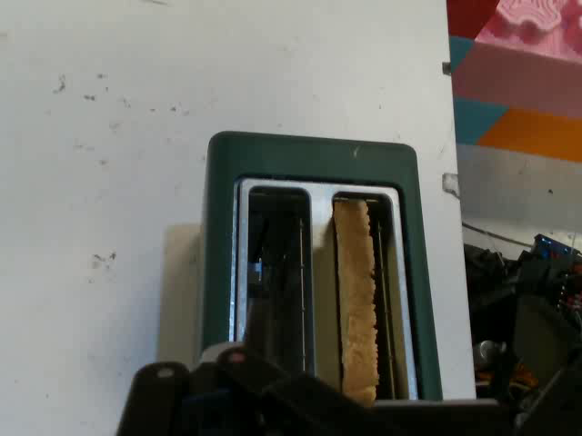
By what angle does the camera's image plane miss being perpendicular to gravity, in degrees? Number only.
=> 24
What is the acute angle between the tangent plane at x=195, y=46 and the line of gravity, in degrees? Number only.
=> 90
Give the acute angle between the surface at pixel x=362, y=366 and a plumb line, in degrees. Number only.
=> 43
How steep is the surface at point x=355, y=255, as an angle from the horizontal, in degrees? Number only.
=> 33
